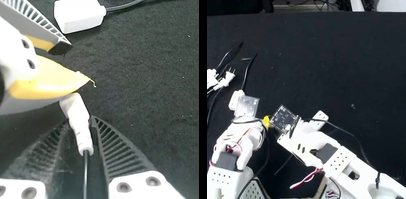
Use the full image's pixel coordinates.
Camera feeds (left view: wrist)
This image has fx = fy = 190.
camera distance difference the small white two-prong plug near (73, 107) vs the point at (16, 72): 5.8cm
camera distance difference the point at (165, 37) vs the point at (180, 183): 6.4cm
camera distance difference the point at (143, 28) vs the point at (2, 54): 16.7cm
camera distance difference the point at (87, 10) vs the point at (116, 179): 12.4cm
